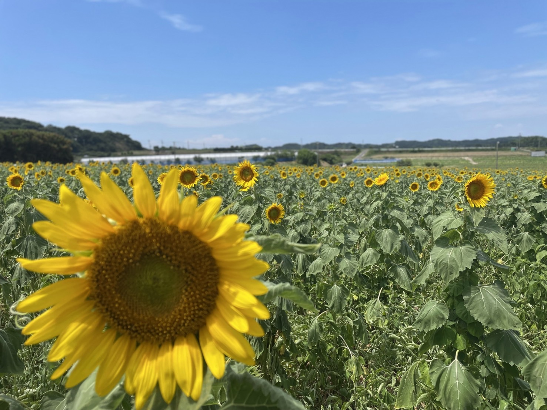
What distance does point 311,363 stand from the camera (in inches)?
133

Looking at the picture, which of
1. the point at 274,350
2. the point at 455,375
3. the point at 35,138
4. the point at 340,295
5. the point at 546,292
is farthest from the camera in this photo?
the point at 35,138

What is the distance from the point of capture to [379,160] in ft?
249

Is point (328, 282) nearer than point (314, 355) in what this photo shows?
No

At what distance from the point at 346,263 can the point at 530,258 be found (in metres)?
4.47

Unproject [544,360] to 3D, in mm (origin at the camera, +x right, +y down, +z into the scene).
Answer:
(1609, 923, 1932)

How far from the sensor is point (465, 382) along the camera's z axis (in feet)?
7.83

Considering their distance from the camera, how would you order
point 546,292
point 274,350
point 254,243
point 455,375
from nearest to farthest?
point 254,243
point 455,375
point 274,350
point 546,292

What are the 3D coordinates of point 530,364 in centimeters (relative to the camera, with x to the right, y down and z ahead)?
(155, 96, 196)

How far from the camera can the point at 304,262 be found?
15.2 ft

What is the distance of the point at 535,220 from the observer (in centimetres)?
727

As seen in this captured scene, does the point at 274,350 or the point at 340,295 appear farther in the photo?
the point at 340,295

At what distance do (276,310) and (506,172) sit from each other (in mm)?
24314

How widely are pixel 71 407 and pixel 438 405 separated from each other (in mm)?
2947

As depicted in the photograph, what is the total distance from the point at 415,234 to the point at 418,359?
148 inches

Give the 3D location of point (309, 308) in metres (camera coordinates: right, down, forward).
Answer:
(0.11, 0.32, 1.00)

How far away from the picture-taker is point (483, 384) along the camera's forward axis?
2588 mm

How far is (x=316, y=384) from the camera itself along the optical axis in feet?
10.2

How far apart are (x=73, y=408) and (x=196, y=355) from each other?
0.35 meters

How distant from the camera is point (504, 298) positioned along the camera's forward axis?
234 cm

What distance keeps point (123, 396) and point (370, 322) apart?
373 centimetres

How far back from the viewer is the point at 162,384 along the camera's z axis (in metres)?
0.85

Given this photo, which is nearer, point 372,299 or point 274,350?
point 274,350
